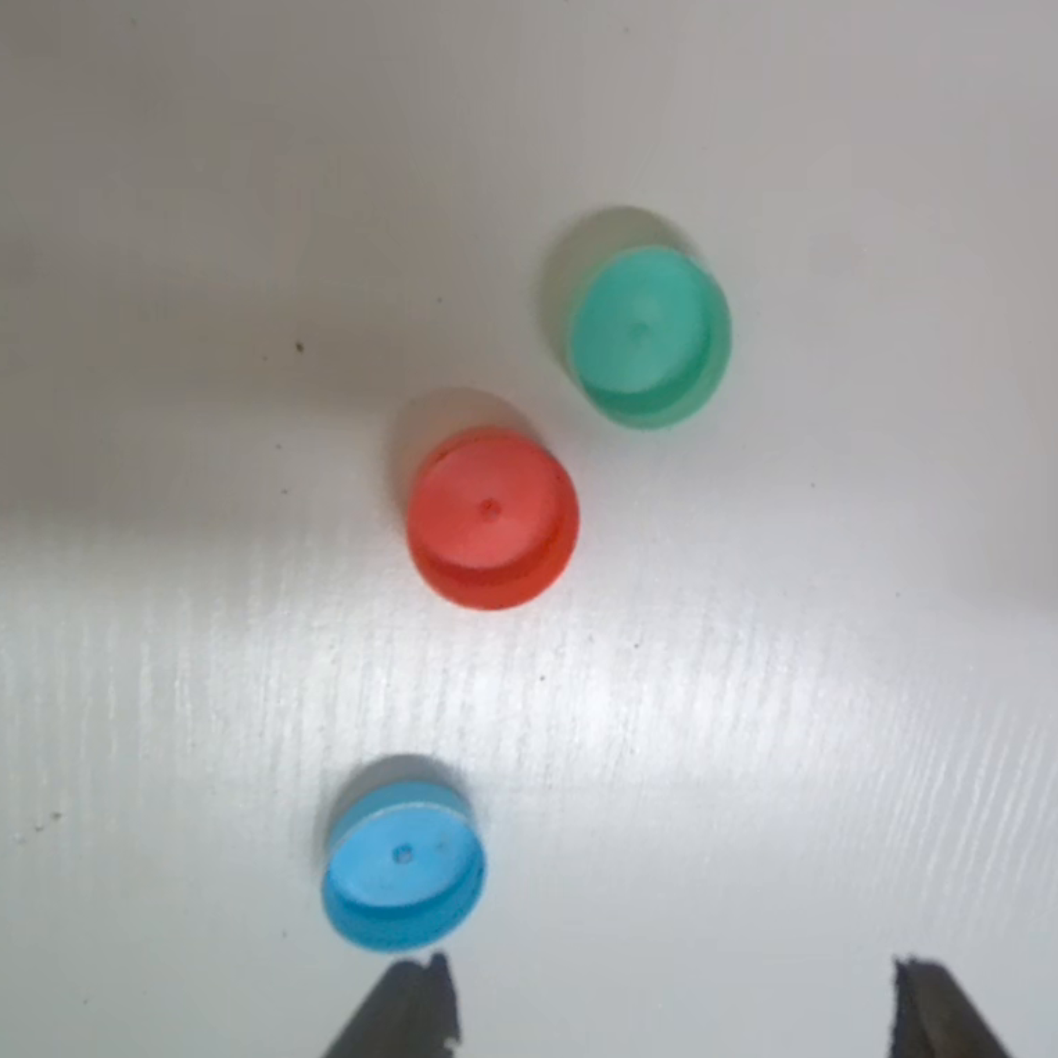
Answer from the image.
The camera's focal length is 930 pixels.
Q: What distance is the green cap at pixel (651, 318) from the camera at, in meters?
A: 0.148 meters.
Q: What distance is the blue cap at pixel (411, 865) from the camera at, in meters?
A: 0.158 meters.
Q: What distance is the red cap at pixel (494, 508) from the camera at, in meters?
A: 0.146 meters.
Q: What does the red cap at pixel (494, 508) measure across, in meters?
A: Something like 0.026 meters.
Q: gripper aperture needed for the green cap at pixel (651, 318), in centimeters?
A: 2.7 centimeters, roughly.
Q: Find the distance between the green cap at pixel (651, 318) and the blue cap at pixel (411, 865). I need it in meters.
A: The distance is about 0.095 meters.
